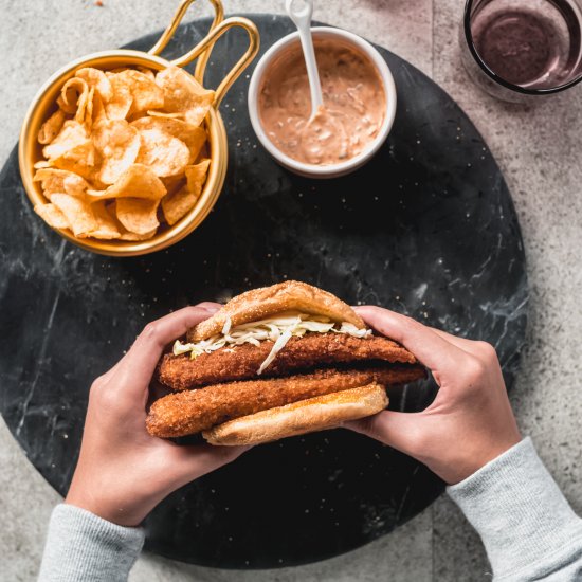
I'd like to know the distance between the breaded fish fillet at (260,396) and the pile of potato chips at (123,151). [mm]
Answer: 180 millimetres
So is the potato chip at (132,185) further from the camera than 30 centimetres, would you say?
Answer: yes
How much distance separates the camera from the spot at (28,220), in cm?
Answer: 78.4 centimetres
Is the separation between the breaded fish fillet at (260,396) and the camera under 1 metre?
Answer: yes
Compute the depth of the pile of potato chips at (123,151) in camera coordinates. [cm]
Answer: 70.1 centimetres
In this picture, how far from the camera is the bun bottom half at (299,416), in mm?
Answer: 638 millimetres
